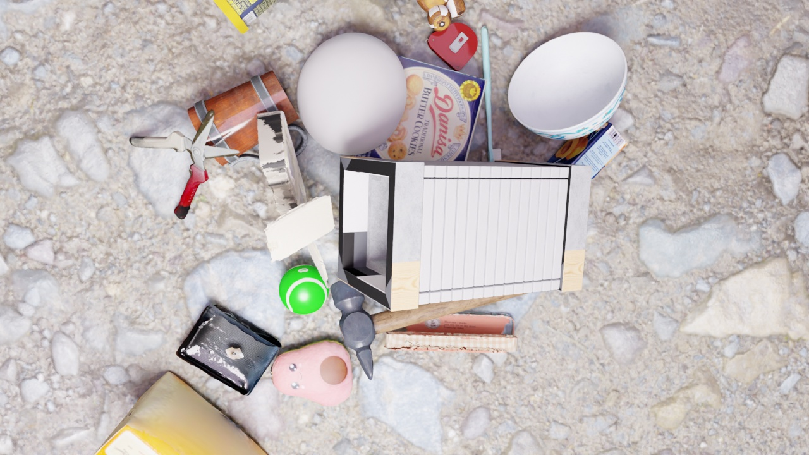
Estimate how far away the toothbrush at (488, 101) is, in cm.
76.2
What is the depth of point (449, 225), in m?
0.592
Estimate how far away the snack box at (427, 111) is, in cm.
74.6
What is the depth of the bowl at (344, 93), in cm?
70.3
